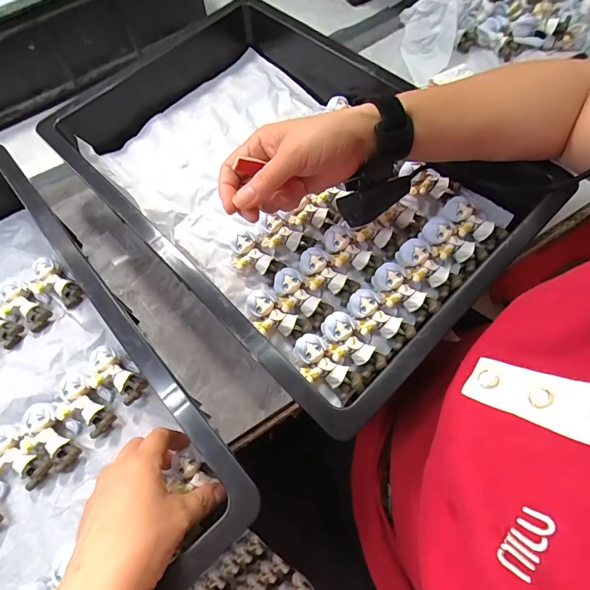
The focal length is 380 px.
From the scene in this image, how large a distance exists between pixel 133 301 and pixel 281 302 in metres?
0.174

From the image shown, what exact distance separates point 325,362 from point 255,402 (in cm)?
8.6

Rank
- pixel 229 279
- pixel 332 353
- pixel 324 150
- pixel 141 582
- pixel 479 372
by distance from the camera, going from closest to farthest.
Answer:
pixel 141 582, pixel 479 372, pixel 324 150, pixel 332 353, pixel 229 279

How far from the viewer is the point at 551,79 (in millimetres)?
290

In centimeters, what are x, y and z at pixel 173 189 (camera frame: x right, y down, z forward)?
(-13.8, -12.1, 42.6)

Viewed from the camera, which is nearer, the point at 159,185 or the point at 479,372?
the point at 479,372

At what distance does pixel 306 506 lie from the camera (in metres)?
0.476

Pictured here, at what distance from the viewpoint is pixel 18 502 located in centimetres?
31.8

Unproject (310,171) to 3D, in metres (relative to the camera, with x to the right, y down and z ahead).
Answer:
(0.012, -0.097, 0.293)

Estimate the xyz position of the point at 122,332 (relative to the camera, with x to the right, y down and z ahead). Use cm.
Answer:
(-13.6, 2.9, 29.3)

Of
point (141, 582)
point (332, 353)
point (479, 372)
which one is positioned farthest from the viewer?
point (332, 353)

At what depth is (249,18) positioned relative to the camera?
452 mm

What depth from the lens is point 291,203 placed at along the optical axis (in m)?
0.327

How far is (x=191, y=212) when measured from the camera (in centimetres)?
41.7

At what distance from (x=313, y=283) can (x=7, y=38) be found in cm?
46.9

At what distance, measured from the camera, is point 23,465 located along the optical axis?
31.5 cm

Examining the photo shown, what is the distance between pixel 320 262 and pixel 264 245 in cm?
6.3

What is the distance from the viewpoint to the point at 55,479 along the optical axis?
0.327 meters

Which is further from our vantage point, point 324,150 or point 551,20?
point 551,20

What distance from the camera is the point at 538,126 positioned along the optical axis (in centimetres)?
30.0

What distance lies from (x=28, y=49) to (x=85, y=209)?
0.224 metres

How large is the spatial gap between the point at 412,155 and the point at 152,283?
0.962ft

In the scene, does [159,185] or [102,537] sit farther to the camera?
[159,185]
